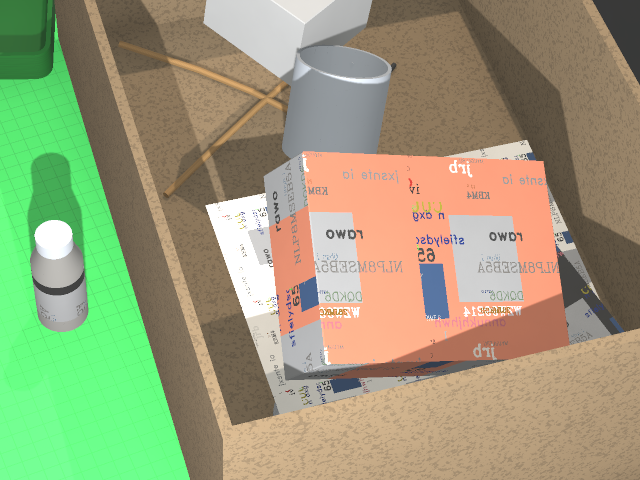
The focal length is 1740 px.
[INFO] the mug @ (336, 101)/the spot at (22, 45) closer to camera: The mug @ (336, 101).
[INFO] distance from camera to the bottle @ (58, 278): 140 cm.
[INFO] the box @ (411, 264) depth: 126 cm.
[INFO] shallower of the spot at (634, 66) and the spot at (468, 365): The spot at (468, 365).
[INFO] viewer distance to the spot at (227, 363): 145 cm.
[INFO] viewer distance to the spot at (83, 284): 144 cm.
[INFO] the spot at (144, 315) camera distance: 145 cm.
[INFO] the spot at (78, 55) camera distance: 152 cm.
